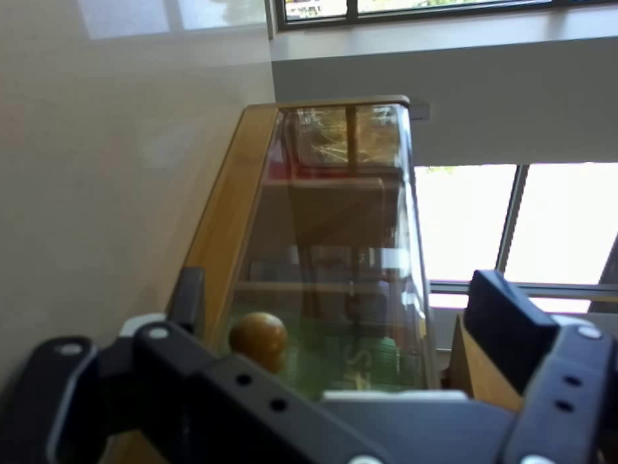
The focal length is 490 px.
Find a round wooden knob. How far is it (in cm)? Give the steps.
Location: (256, 334)
Opposite edges: (235, 323), (284, 350)
Apparent span = √((284 - 235)² + (350 - 323)²) = 56 px
Physical span ≈ 1.9 cm
Depth = focal length · physical span / apparent span = 490 · 1.9 / 56 = 16.6 cm
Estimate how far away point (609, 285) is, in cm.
285.5
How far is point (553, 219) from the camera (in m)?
2.652
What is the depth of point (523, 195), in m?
2.590
